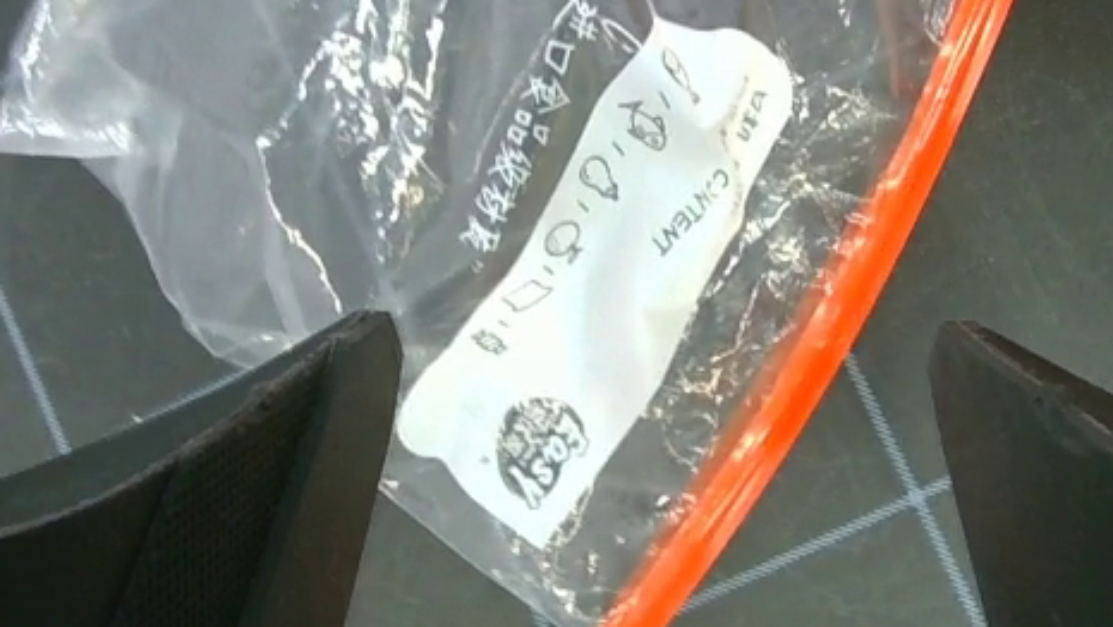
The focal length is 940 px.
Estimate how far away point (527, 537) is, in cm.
23.8
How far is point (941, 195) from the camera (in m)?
0.249
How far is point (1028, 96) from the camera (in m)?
0.249
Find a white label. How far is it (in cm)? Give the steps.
Position in the image: (532, 396)
Edge pixels: (536, 222), (687, 320)
Apparent size = √((687 - 536)² + (320 - 222)²) = 180 px
True size ≈ 4.2 cm
Distance from the camera = focal length × true size / apparent size = 940 × 4.2 / 180 = 21.9 cm
